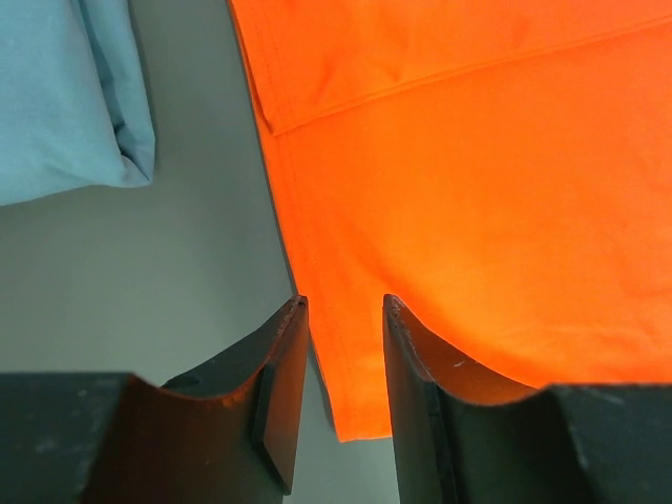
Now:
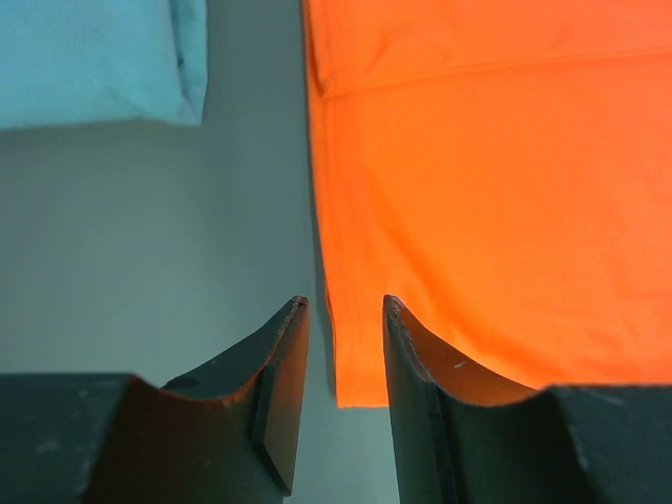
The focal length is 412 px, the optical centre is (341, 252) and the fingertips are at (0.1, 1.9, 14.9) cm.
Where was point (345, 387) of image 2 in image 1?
[344, 421]
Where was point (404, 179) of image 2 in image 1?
[371, 203]
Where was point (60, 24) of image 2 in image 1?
out of view
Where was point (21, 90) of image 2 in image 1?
out of view
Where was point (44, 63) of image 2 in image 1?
out of view
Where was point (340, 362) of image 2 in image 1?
[335, 397]
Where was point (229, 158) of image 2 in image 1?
[189, 208]
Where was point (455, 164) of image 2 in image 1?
[423, 180]
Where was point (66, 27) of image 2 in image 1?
out of view
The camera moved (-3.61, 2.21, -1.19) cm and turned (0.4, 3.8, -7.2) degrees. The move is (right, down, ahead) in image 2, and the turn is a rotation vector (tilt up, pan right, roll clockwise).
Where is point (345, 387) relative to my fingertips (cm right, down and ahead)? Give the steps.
Same point in image 1: (344, 421)
Lens distortion: small
With the camera's turn undone = (344, 421) rotated by (-0.4, -3.8, 7.2) degrees = (295, 422)
Shift in x = 295 - 345 = -50 px
Pixels from centre = 295 - 341 = -46 px
Depth = (focal length · move right - pixels from centre · move ahead) / shift = (412 · (-3.61) - (-46) · (-1.19)) / (-50) = (-1487.32 - 54.74) / (-50) = -1542.06 / (-50) = 30.8 cm
Right of the camera = (x - centre x) · depth / focal length = (345 - 341) · 30.8 / 412 = 0.3 cm
Down from the camera = (y - centre y) · depth / focal length = (387 - 252) · 30.8 / 412 = 10.1 cm
From the fingertips = (right, down, depth) - fingertips = (0.3, 10.1, 30.8) - (0.1, 1.9, 14.9) = (0.2, 8.2, 15.9) cm
Would the fingertips close on that exact spot? no
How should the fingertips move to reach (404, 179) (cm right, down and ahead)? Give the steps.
Same point in image 1: (371, 203)
Lens distortion: small
With the camera's turn undone = (371, 203) rotated by (-0.4, -3.8, 7.2) degrees = (349, 208)
Shift in x = 349 - 404 = -55 px
Pixels from centre = 349 - 341 = 8 px
Depth = (focal length · move right - pixels from centre · move ahead) / shift = (412 · (-3.61) - 8 · (-1.19)) / (-55) = (-1487.32 - (-9.52)) / (-55) = -1477.8 / (-55) = 26.9 cm
Right of the camera = (x - centre x) · depth / focal length = (404 - 341) · 26.9 / 412 = 4.1 cm
Down from the camera = (y - centre y) · depth / focal length = (179 - 252) · 26.9 / 412 = -4.8 cm
From the fingertips = (right, down, depth) - fingertips = (4.1, -4.8, 26.9) - (0.1, 1.9, 14.9) = (4.0, -6.7, 12.0) cm
Would the fingertips close on that exact spot? no
